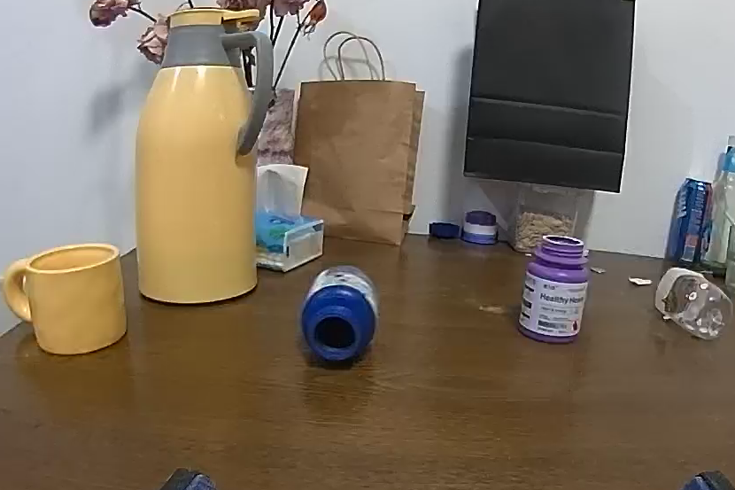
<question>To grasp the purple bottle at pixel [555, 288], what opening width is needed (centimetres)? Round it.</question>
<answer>6</answer>
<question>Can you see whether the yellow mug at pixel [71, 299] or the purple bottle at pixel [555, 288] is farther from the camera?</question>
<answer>purple bottle</answer>
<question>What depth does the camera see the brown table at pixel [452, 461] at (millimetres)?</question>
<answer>333</answer>
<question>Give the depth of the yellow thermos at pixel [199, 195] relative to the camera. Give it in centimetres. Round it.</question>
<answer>49</answer>
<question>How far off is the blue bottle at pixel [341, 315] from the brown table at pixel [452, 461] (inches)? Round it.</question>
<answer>6</answer>
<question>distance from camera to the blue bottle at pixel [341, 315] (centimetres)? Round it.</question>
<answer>41</answer>
